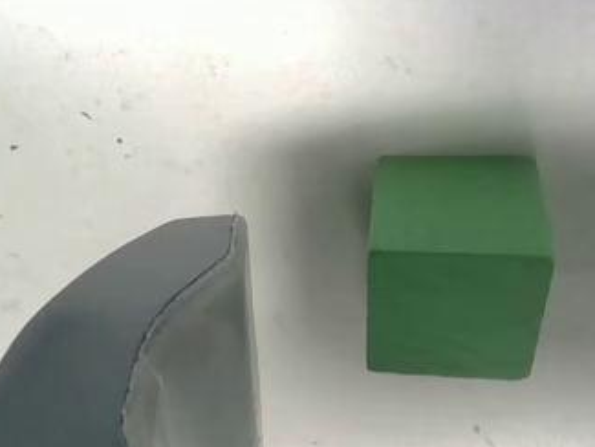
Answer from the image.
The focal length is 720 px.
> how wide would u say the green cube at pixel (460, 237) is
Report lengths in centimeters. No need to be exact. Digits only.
4
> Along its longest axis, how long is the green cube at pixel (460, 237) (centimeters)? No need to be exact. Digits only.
5
